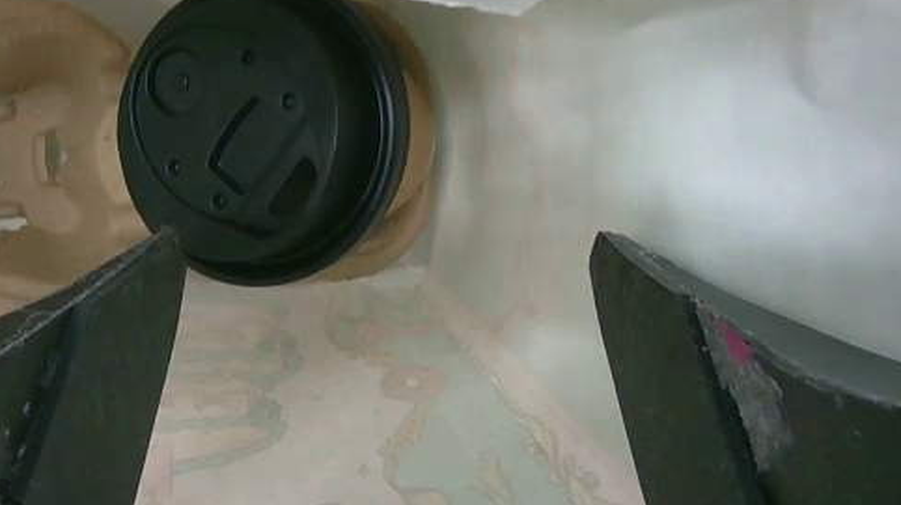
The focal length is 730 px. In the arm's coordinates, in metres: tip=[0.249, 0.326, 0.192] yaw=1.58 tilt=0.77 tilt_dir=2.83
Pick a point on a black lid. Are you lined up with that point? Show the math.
Black lid: pixel (263, 123)
Where the gripper would land if lowered straight down: (337, 208)
Gap right in the picture ≈ -0.018 m
Gap up in the picture ≈ 0.022 m
Picture right, in the arm's axes = (cos(yaw), sin(yaw)) = (cos(1.58), sin(1.58)) = (-0.009, 1.000)
Picture up, in the arm's axes = (-sin(yaw), cos(yaw)) = (-1.000, -0.009)
Move = gap right × picture right + gap up × picture up = -0.018 × (-0.009, 1.000) + 0.022 × (-1.000, -0.009) = (-0.022, -0.018) m
New position = tip + move = (0.249, 0.326) + (-0.022, -0.018) = (0.227, 0.308) m
Length of the move = √((-0.022)² + (-0.018)²) = 0.028 m
Lined up (within 0.02 m)? 0.028 ≥ 0.02, so no
